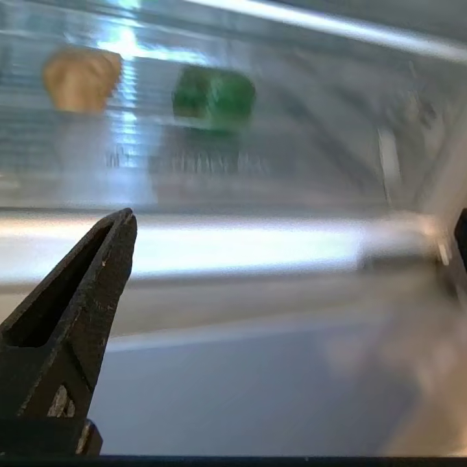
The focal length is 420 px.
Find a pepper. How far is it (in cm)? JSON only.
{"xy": [213, 98], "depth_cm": 29.6}
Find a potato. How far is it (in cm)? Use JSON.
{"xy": [81, 78], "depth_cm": 26.1}
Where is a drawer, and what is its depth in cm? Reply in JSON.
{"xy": [10, 163], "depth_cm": 27.6}
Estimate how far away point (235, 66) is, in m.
0.29
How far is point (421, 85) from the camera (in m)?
0.34
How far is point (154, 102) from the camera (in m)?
0.28
